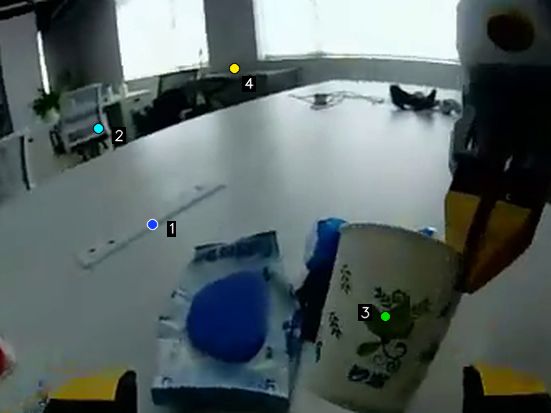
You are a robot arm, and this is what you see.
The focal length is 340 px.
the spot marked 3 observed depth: 5.1 inches
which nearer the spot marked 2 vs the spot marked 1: the spot marked 1
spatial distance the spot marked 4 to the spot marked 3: 126.3 inches
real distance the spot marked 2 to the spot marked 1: 115.6 inches
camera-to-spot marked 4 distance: 118.3 inches
